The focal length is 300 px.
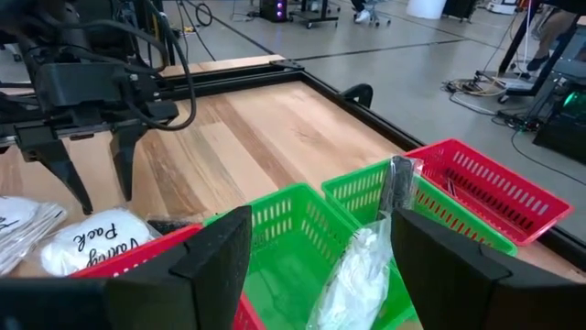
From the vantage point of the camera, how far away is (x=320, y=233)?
11.66 inches

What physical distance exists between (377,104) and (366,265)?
8.838 feet

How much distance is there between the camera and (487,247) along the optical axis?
0.238 feet

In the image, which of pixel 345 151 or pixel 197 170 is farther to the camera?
pixel 345 151

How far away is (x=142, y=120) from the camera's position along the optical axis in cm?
30.8

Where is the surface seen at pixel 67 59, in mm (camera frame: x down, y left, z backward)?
(-103, 218, -282)

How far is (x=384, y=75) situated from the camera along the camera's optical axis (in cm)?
331.6

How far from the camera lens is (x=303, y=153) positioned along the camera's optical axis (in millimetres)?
450

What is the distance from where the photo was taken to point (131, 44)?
0.47 m

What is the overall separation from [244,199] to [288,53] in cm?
352.2

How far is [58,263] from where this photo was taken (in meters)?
0.25

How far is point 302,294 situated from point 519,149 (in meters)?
2.71

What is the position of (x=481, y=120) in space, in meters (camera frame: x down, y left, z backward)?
(-0.413, -1.686, -2.653)

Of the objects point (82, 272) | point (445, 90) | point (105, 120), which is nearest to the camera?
point (82, 272)

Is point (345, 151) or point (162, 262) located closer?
point (162, 262)

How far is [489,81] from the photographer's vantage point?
3287 mm

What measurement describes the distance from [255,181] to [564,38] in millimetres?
3537
